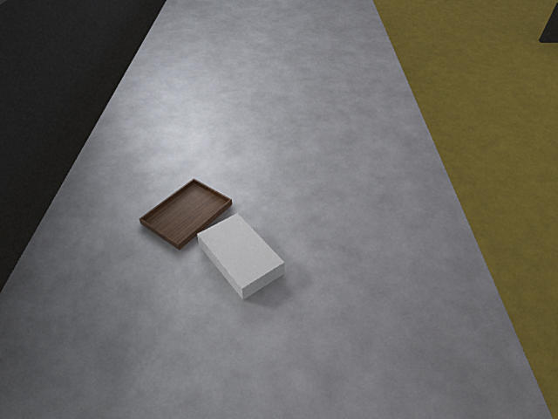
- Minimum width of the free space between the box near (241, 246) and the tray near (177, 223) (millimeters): 23
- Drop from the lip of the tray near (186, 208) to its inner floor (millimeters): 12
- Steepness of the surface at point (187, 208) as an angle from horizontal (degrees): 0
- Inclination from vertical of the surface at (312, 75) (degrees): 90
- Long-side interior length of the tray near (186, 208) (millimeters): 149
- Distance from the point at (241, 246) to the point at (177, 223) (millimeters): 165
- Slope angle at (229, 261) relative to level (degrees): 0
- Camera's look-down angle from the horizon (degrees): 46
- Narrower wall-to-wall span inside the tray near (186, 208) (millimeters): 106
